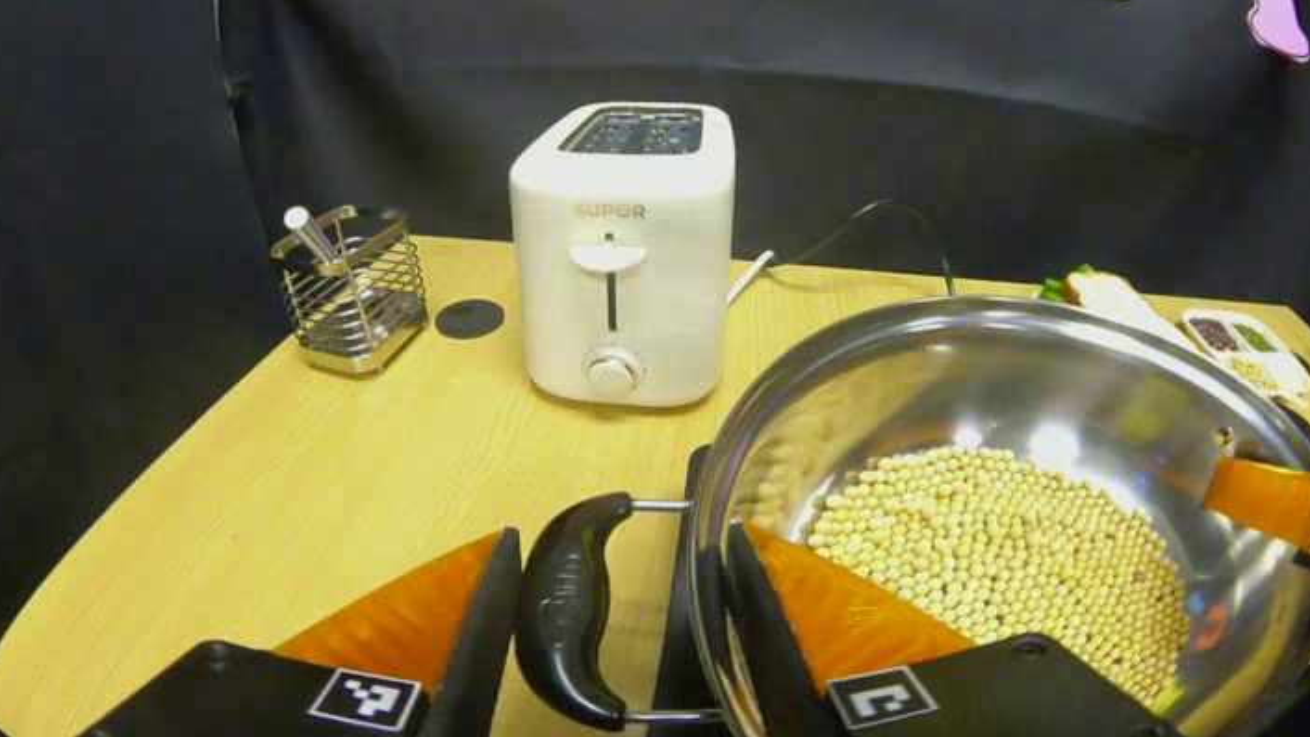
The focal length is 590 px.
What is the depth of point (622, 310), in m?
0.30
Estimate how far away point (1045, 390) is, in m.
0.23
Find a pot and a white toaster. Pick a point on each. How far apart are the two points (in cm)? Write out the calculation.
Pot: at (1015, 374), depth: about 23.6 cm
White toaster: at (618, 182), depth: about 26.9 cm
Difference in the image plane: about 21.3 cm
Depth difference = 26.9 - 23.6 = 3.3 cm
Total distance = sqrt(difference in the image plane^2 + depth difference^2) = sqrt(21.3^2 + 3.3^2) = 21.6 cm
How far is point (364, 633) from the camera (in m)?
0.09
